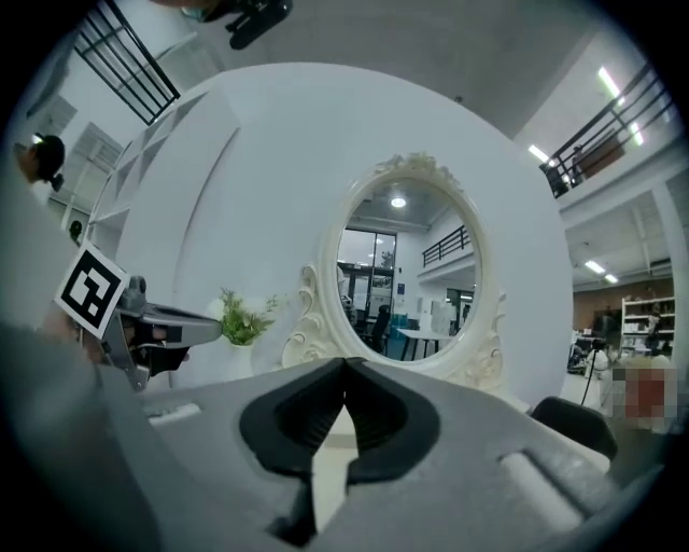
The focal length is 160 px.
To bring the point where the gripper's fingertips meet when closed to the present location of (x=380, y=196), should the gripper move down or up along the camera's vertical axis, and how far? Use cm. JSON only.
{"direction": "up", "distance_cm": 30.6}

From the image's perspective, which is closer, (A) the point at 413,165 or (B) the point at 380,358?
(B) the point at 380,358

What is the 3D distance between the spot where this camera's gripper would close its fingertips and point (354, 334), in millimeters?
294

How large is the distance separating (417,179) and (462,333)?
0.52m

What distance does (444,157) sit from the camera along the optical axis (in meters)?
0.51

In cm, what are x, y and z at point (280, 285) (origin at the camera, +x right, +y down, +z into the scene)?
(-19.1, 3.2, 45.4)

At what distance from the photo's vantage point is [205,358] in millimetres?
412

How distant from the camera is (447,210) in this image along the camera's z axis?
0.50 metres

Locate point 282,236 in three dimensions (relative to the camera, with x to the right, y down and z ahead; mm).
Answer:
(-197, -118, 480)

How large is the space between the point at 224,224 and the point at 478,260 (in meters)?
0.89

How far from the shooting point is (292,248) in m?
0.47

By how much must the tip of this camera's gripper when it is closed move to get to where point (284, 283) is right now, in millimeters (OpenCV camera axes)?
(-171, -28, 349)

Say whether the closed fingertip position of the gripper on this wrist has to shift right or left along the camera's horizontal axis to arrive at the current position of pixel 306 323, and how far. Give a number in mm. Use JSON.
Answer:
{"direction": "left", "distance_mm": 93}

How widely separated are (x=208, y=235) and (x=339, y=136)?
648 millimetres

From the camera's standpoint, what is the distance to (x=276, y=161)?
0.54 metres

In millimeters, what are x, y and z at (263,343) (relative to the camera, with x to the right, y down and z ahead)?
(-242, 203, 425)

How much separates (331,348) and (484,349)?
1.479ft

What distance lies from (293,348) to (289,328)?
0.07 meters

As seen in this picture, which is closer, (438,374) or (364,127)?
(438,374)

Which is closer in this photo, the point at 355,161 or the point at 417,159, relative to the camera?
the point at 417,159

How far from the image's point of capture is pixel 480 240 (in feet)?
1.43

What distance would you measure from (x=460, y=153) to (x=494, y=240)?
0.42 metres

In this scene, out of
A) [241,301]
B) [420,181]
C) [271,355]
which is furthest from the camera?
[420,181]

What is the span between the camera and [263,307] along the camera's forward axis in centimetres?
37.0

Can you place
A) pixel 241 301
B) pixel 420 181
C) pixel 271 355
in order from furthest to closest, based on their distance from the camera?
pixel 420 181
pixel 271 355
pixel 241 301

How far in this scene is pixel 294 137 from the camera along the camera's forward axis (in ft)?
1.83

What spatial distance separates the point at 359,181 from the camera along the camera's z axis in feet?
1.51
